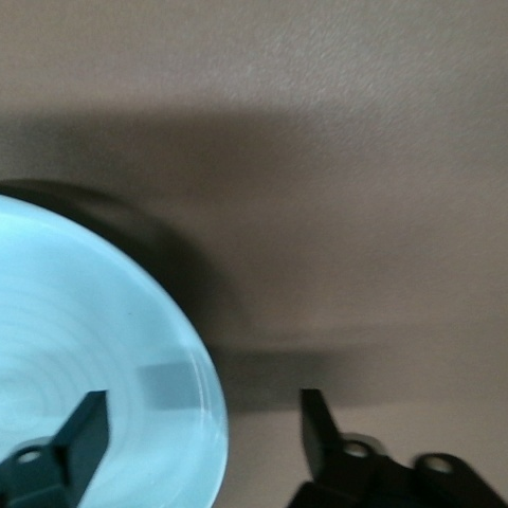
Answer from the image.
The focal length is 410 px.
Distance of the plate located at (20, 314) from the lens? Report lengths in inches. Reply in plain English.

The distance between the lens and the plate is 6.2 inches.

Is the tool tip left of the plate?

no

Find the gripper-frame vertical offset from the pointing axis to the plate. Report lengths in inches. Reply in plain English.

The gripper-frame vertical offset from the gripper line to the plate comes out to 1.5 inches up.

